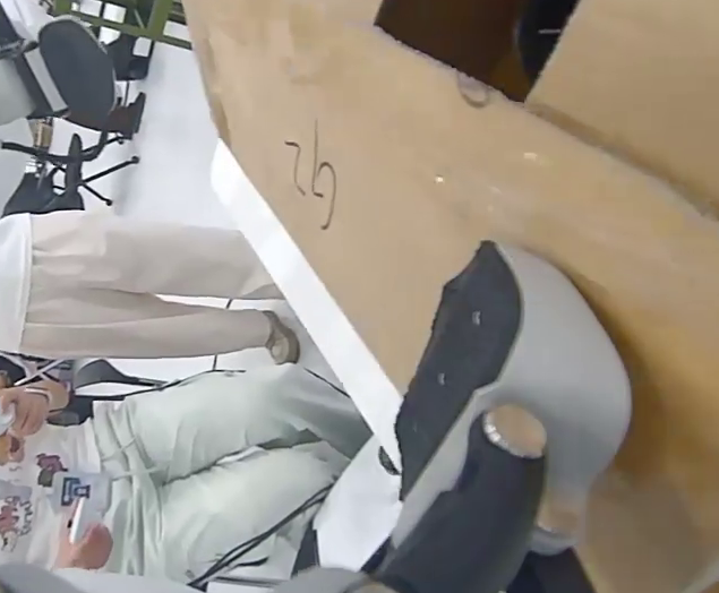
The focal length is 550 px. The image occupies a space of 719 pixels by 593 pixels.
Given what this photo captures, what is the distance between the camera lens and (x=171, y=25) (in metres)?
1.830

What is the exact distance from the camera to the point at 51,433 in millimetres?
1017

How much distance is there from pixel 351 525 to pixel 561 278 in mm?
839

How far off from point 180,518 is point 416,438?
3.096ft

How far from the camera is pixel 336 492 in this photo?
0.904 metres

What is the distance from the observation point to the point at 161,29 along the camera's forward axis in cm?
159.5

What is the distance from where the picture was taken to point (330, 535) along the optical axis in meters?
0.891

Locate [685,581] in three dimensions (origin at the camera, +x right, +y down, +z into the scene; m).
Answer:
(0.050, 0.044, 0.099)

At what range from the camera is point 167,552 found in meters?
0.885

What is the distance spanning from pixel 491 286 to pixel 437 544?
4.3 cm

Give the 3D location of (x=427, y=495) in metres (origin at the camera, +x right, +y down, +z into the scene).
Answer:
(0.008, 0.027, 0.080)

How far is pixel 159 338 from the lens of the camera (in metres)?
1.372

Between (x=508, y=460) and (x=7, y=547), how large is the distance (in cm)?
110.9

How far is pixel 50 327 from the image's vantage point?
3.904 feet

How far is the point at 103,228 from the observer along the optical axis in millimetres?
1297

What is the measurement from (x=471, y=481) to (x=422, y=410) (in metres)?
0.023

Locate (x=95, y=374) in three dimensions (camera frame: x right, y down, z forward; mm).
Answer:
(-607, 191, 1166)
